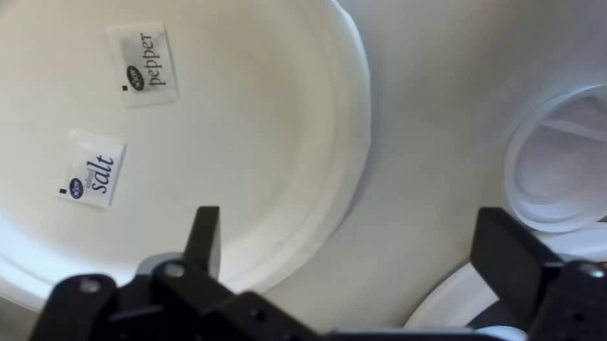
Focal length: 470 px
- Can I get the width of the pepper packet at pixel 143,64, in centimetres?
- 2.6 centimetres
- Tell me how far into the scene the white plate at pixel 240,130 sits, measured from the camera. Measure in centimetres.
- 24.6 centimetres
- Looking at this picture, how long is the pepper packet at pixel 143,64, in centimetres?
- 3.8 centimetres
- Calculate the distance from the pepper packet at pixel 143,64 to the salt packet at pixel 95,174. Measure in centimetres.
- 6.3 centimetres
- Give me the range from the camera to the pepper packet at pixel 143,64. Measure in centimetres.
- 22.4 centimetres
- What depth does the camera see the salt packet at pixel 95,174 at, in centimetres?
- 24.4 centimetres
